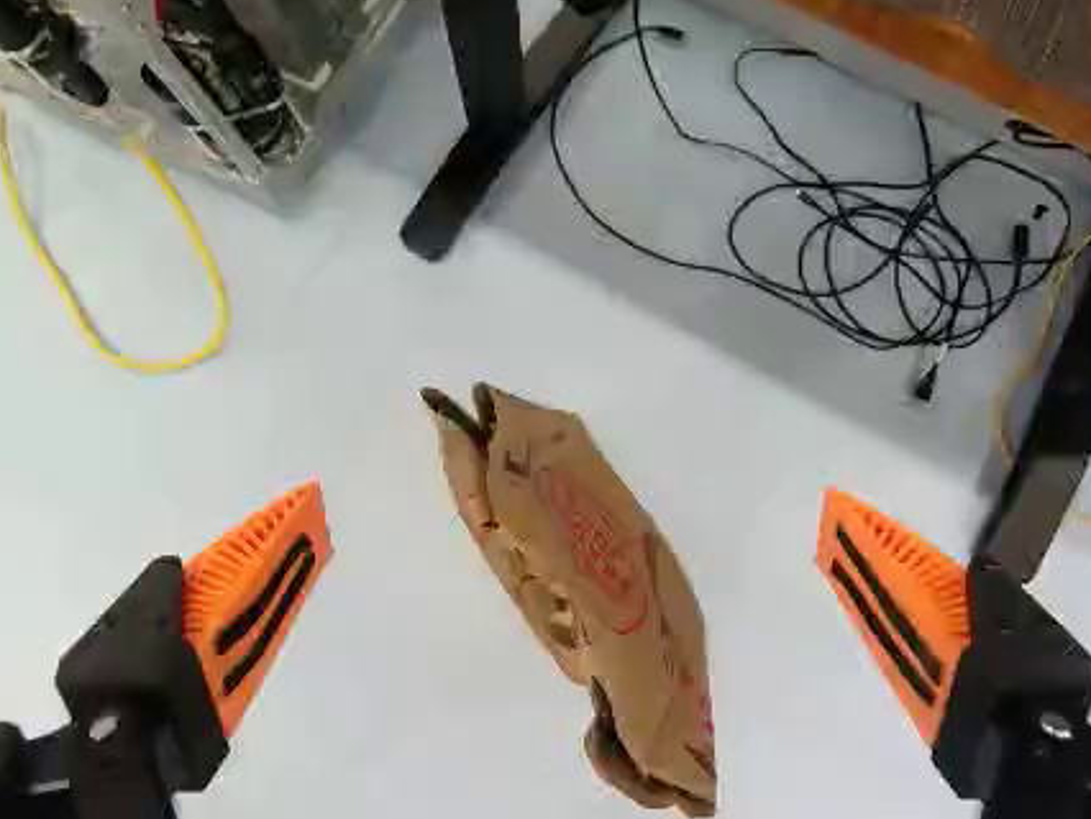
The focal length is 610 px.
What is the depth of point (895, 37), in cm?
22.8
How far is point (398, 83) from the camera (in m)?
0.942
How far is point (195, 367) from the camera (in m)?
0.824
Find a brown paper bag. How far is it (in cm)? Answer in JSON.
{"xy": [577, 551], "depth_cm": 53.3}
